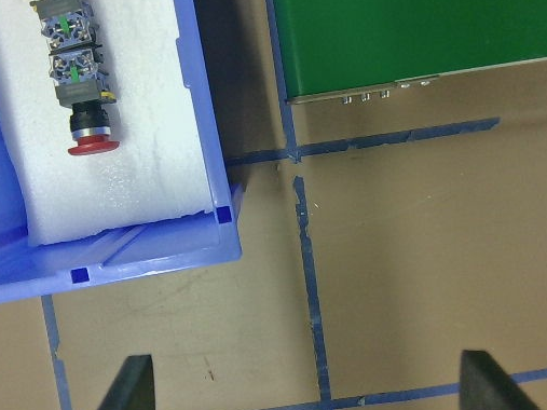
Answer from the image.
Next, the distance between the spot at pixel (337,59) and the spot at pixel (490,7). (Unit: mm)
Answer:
116 mm
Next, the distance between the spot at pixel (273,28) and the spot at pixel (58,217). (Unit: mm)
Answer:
238 mm
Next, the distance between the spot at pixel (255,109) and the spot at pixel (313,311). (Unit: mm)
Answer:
188 mm
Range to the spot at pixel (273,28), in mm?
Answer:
421 mm
